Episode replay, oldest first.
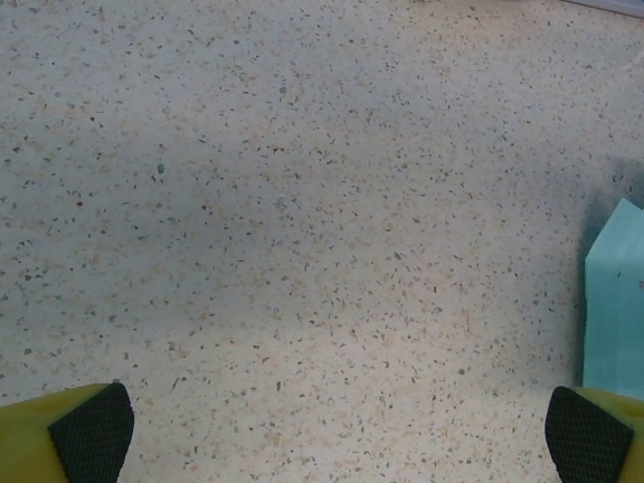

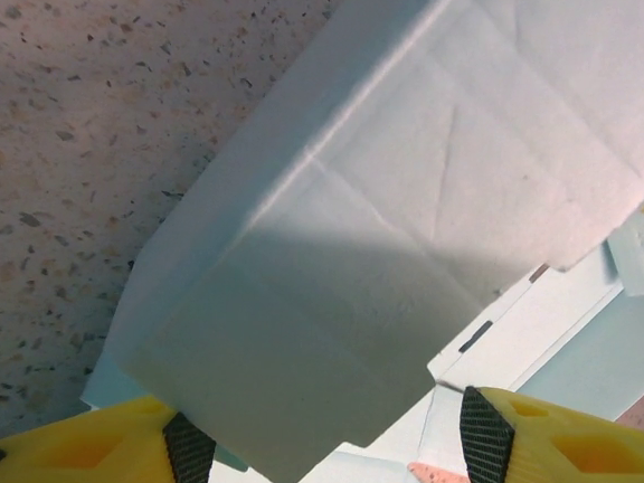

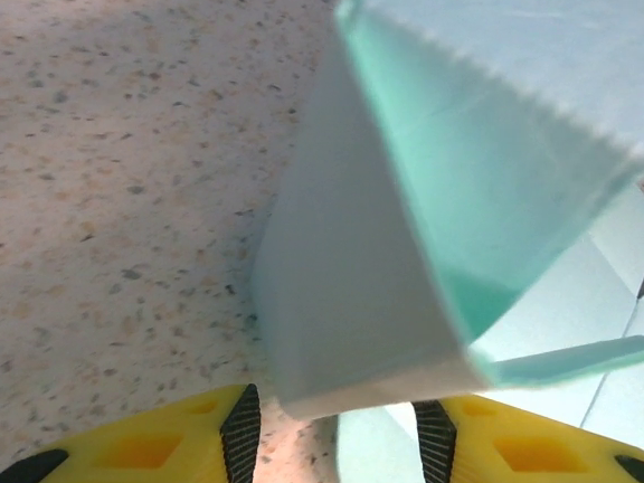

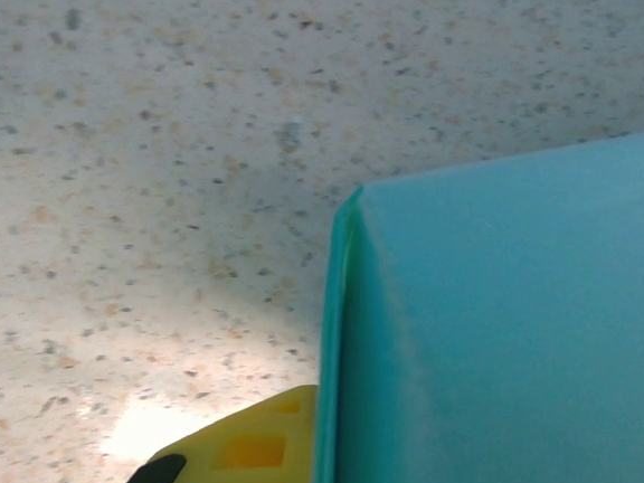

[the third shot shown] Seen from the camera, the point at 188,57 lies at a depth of 15 cm.
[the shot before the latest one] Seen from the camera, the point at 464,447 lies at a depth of 6 cm.
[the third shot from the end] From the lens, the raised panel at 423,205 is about 6 cm away.
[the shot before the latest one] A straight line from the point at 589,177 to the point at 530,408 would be 16 cm long.
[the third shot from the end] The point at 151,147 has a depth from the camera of 14 cm.
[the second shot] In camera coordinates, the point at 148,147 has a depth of 14 cm.
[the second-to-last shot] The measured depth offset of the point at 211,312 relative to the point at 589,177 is 9 cm.
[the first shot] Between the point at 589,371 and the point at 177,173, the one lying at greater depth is the point at 589,371.
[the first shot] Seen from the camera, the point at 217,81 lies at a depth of 25 cm.
